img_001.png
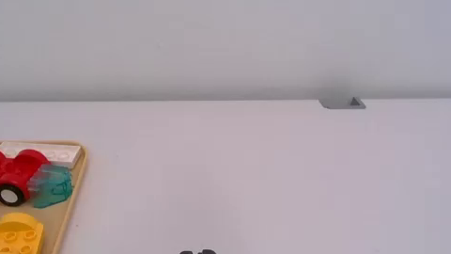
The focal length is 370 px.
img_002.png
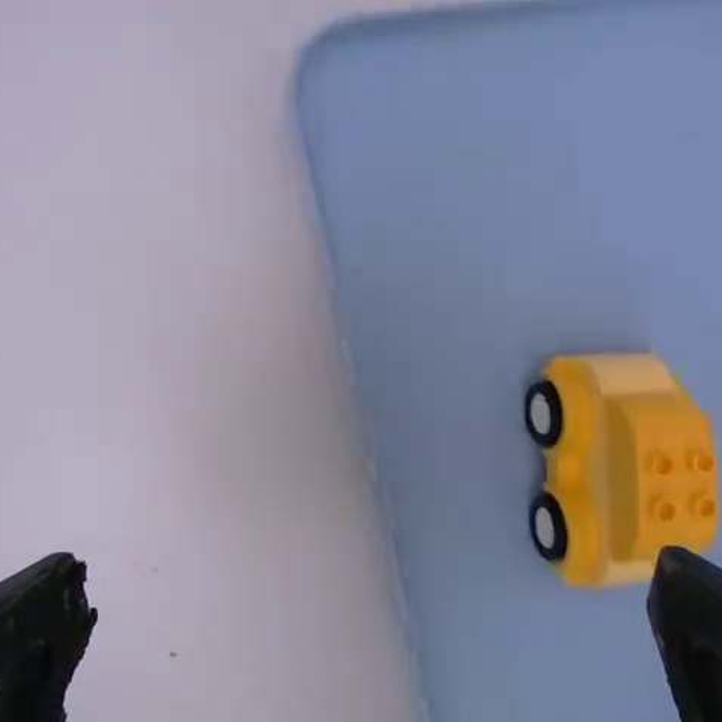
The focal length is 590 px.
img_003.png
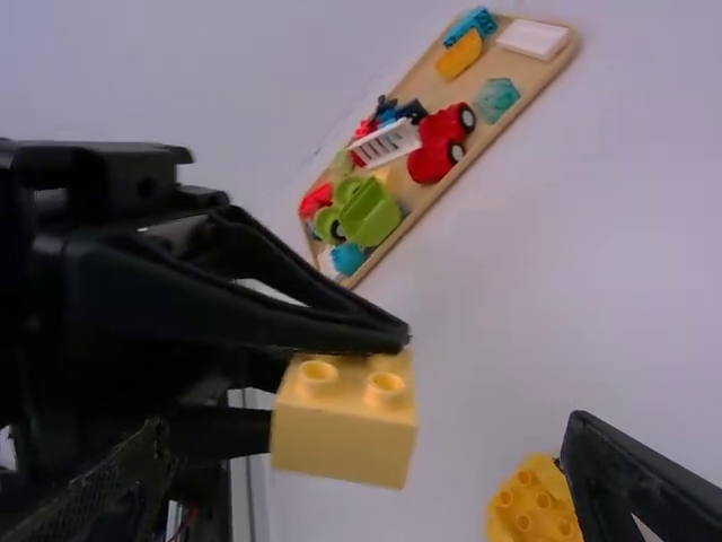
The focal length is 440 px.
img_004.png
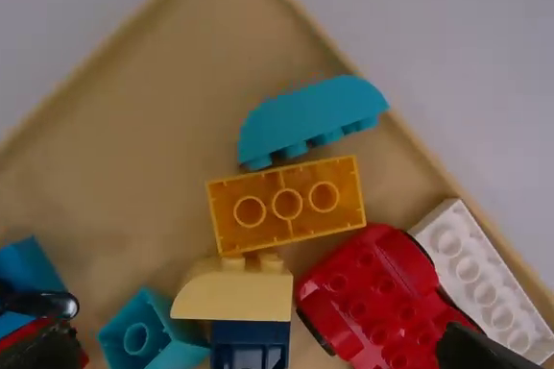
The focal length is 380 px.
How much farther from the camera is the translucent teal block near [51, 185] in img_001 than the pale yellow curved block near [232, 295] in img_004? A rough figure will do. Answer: 208 millimeters
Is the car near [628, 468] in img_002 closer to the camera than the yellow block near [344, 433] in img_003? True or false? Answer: false
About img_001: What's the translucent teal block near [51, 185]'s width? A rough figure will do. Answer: approx. 39 millimeters
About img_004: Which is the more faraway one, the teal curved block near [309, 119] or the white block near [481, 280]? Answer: the white block
